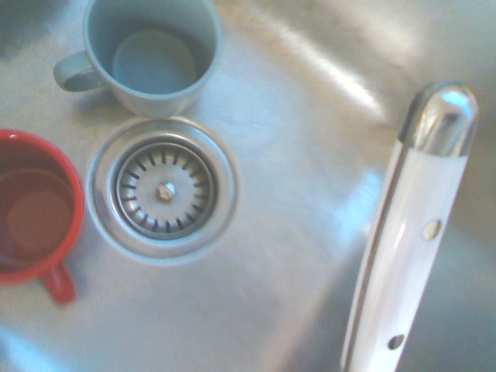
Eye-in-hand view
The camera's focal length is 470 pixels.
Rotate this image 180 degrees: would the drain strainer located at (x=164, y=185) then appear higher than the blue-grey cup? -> Yes
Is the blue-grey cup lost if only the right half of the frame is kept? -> Yes
